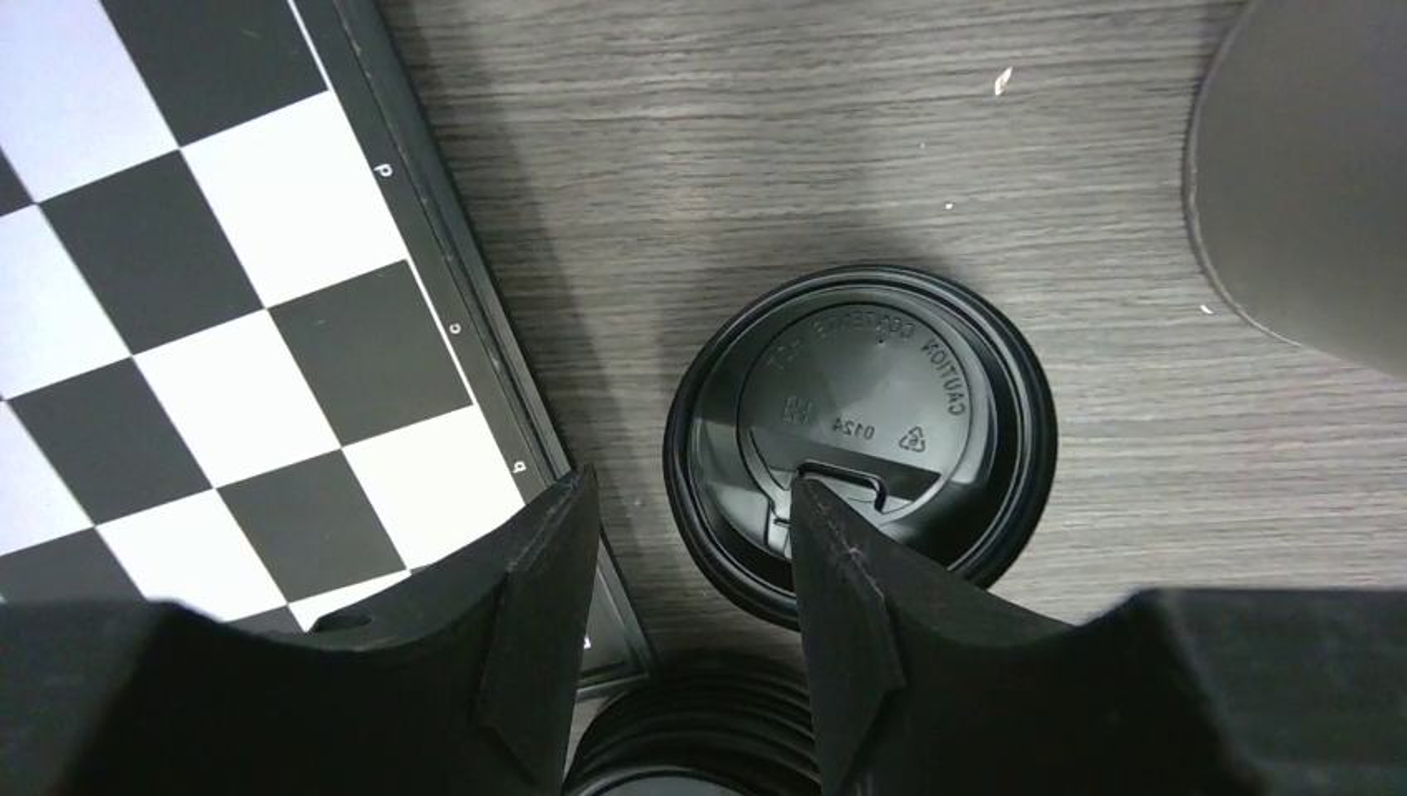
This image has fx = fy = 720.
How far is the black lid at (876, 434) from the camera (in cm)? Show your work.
Physical size ≈ 9.0 cm
Opposite edges: (667, 481), (1050, 396)
Size in pixels = √((1050 - 667)² + (481 - 396)²) = 392 px
Distance from the camera = focal length · physical size / size in pixels = 720 · 9.0 / 392 = 16.5 cm
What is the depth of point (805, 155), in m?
0.164
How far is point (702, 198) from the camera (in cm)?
16.8
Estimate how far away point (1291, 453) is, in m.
0.185
